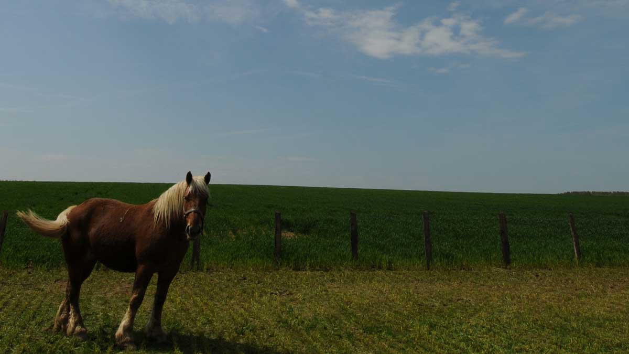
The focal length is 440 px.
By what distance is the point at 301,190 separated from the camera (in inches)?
2640

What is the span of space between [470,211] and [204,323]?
35985 mm

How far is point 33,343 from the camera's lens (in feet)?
19.2

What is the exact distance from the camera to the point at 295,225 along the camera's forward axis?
2205cm

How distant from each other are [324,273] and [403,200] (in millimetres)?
41622

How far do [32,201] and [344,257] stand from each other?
1037 inches

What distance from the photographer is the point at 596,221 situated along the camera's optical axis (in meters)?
32.8

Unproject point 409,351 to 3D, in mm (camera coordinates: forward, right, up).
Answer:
(6277, 1345, -2473)

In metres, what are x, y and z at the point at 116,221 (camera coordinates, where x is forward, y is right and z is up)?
(6.21, -2.79, -0.63)

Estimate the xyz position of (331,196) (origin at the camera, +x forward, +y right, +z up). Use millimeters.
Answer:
(54781, 2113, -2405)

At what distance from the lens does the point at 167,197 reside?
6023 mm

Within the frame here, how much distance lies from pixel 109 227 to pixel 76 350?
1.63 metres

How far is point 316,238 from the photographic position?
60.4ft

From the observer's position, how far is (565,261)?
1527 cm

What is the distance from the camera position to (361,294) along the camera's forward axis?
32.3ft

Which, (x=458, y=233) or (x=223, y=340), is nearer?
(x=223, y=340)

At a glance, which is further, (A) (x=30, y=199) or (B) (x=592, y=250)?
(A) (x=30, y=199)

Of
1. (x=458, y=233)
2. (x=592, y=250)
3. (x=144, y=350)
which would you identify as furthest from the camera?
(x=458, y=233)

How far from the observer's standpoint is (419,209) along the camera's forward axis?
39250mm

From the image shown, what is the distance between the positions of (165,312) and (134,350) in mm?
2027

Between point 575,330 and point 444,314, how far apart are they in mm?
2132

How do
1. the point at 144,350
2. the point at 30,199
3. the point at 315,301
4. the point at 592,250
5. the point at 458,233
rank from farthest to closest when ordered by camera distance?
1. the point at 30,199
2. the point at 458,233
3. the point at 592,250
4. the point at 315,301
5. the point at 144,350

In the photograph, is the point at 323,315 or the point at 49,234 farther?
the point at 323,315
